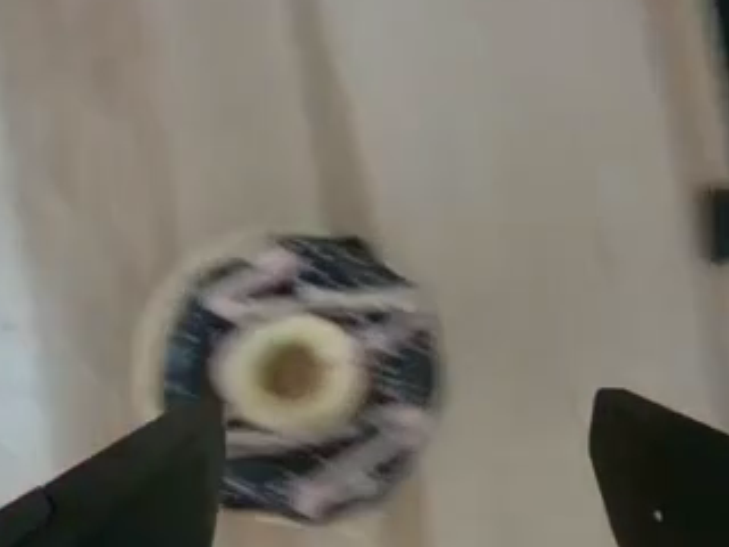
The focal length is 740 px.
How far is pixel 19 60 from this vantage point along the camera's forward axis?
0.724 ft

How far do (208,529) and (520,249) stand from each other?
168 mm

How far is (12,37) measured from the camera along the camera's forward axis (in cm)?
22.1

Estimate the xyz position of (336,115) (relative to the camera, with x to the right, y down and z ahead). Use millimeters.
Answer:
(-9, -50, 235)

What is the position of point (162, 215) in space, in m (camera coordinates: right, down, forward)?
(-0.061, -0.018, 0.224)

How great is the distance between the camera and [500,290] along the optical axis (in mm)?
239

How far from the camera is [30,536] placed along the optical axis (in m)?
0.062

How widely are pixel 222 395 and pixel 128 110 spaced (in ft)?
0.307

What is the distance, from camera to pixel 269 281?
0.200m

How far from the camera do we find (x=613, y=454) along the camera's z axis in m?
0.100

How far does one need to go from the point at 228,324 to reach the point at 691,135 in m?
0.170

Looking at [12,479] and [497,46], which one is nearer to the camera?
[12,479]

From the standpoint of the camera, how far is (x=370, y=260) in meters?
0.206

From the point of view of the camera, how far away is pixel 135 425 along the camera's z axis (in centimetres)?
21.7

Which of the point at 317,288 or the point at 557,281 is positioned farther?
the point at 557,281

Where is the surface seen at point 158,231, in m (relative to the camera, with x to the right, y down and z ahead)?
(-0.063, -0.013, 0.223)

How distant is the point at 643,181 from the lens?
25.1 centimetres

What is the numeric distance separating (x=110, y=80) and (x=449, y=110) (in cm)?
10.7

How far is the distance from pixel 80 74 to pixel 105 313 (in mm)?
73

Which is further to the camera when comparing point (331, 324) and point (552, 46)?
point (552, 46)

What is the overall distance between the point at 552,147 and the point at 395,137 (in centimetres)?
5.3
